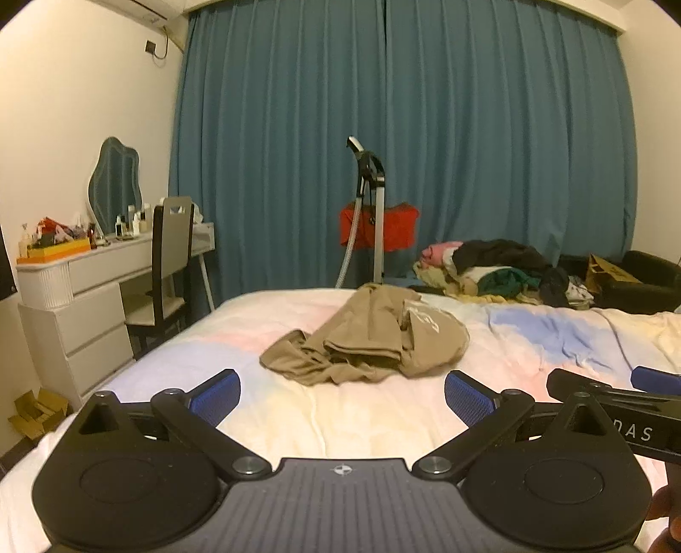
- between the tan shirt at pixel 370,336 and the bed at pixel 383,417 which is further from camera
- The tan shirt
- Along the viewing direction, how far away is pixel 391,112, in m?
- 1.597 m
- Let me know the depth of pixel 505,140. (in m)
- 1.510 m
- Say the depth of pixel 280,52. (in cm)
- 159.7 cm
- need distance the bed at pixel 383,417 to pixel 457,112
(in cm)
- 174.4 cm
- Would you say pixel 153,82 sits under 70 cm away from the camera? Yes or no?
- No
